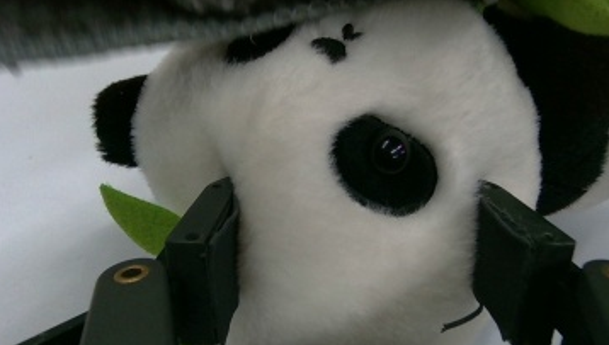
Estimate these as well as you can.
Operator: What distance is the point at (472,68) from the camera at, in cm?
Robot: Roughly 7.9 centimetres.
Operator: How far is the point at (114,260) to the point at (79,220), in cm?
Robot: Roughly 2.7 centimetres.
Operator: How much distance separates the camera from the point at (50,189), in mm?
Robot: Roughly 170 millimetres.
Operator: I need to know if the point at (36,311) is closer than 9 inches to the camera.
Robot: Yes.
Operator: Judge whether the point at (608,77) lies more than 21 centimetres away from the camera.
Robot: No.
